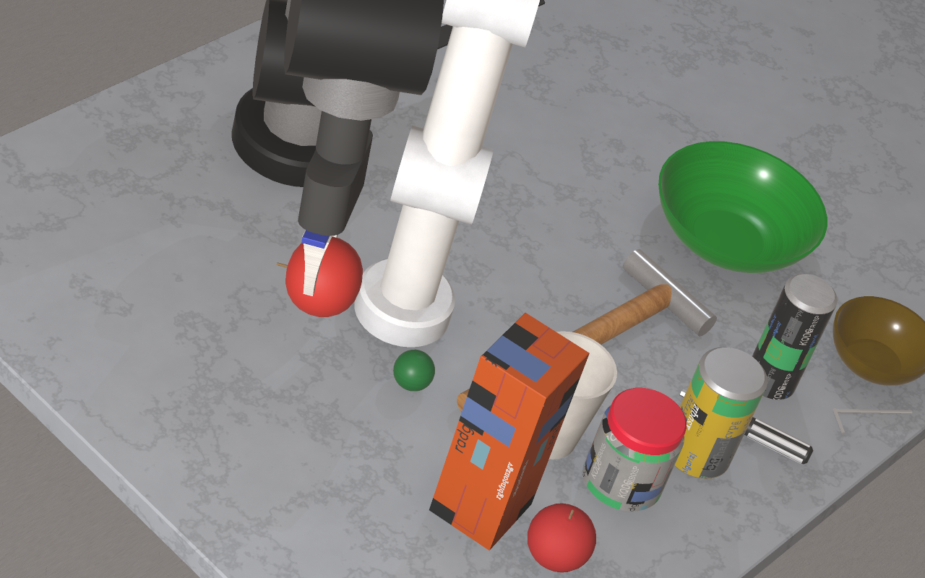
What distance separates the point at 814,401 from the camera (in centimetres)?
225.6

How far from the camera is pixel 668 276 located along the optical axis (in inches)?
90.46

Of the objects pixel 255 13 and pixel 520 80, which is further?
pixel 255 13

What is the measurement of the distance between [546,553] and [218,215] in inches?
20.20

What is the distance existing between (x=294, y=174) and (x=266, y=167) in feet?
0.098

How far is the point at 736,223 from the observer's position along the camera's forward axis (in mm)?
2414

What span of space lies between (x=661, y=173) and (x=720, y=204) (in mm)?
100

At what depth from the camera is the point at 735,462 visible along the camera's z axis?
2.172 meters

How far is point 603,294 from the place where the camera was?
229.7 centimetres

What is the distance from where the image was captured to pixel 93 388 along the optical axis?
205.7 centimetres

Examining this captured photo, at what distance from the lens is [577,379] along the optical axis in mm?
1950

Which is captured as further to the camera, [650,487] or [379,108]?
[650,487]

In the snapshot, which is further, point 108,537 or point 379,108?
point 108,537

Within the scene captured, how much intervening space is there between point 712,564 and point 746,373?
7.07 inches

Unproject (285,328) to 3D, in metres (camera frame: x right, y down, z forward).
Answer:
(-0.170, 0.038, 2.164)

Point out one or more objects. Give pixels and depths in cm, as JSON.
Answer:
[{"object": "hex key", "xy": [865, 411], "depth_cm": 225.7}, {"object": "ball", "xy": [414, 370], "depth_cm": 211.5}]

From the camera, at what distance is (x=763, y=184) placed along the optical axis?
95.79 inches

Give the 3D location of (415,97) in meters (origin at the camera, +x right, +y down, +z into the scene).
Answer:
(-0.051, -0.209, 2.450)
